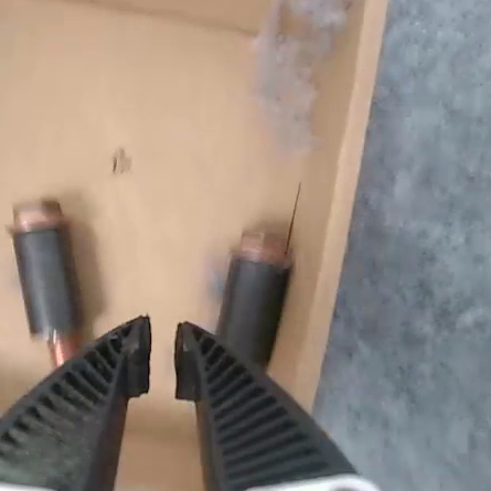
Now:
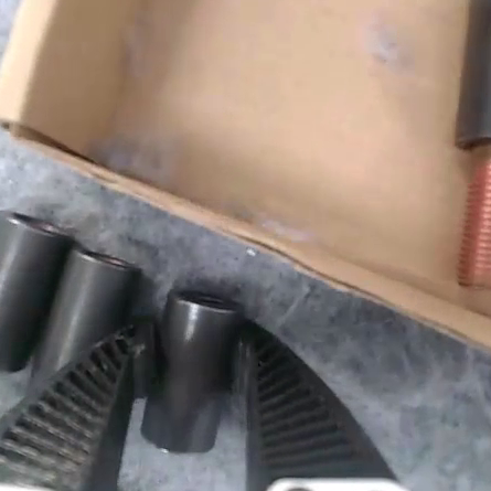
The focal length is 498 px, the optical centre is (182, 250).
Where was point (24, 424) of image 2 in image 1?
on the gripper
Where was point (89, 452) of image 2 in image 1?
on the gripper
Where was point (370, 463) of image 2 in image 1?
on the gripper
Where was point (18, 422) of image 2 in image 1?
on the gripper
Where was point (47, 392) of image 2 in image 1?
on the gripper
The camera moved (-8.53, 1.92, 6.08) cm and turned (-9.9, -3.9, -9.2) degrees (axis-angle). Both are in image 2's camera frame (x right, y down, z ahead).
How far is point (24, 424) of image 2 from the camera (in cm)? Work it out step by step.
Match in image 1: it moves with the camera, so can't triangulate
Estimated depth: about 8.9 cm
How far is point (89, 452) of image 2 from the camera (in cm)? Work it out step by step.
Match in image 1: it moves with the camera, so can't triangulate
Estimated depth: about 8.5 cm
